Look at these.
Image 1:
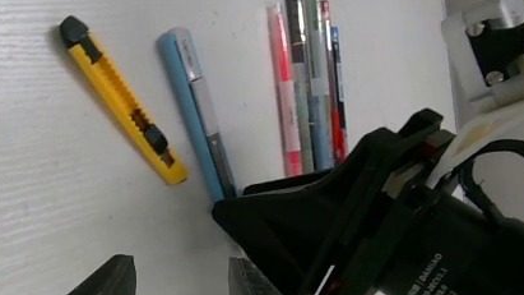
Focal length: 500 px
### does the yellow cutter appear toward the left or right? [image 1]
left

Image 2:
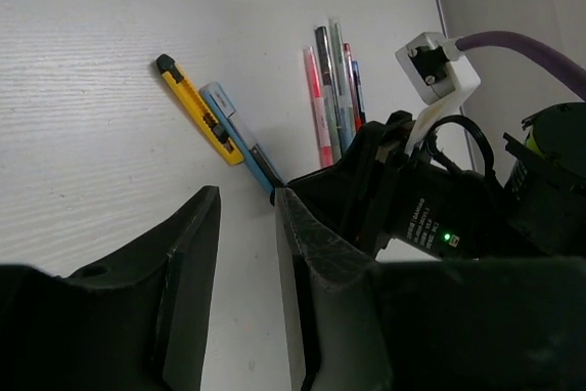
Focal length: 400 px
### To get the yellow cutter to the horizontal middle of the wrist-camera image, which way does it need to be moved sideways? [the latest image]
right

